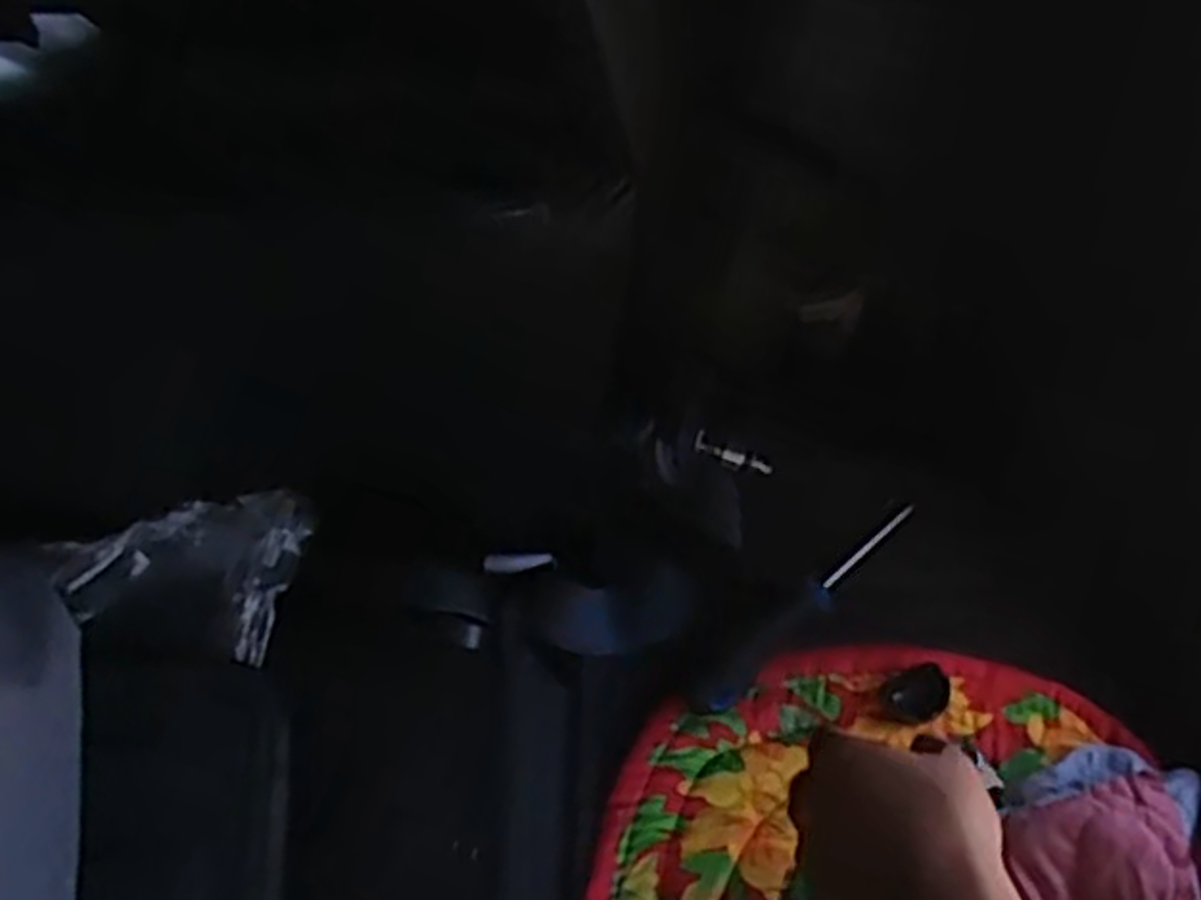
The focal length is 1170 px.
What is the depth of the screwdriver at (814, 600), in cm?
72.6
